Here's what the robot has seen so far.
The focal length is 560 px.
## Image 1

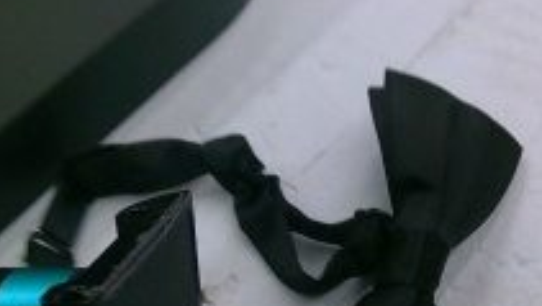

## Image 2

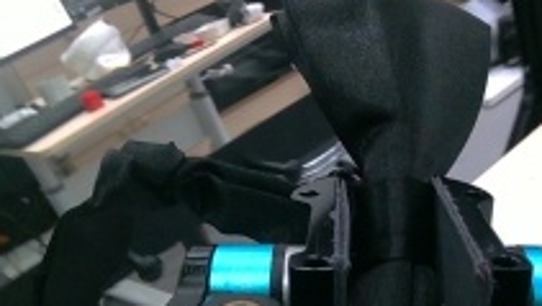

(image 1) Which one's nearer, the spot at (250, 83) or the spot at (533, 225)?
the spot at (533, 225)
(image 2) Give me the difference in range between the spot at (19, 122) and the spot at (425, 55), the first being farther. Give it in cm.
~137 cm
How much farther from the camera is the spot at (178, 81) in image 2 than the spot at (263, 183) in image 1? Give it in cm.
126 cm
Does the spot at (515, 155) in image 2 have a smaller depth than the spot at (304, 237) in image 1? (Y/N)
N
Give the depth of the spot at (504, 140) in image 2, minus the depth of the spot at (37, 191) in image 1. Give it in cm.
168 cm
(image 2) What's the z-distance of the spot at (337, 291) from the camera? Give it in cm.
~7 cm
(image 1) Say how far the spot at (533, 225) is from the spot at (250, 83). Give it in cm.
~10 cm
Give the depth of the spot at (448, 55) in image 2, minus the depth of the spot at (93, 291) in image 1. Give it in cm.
3 cm
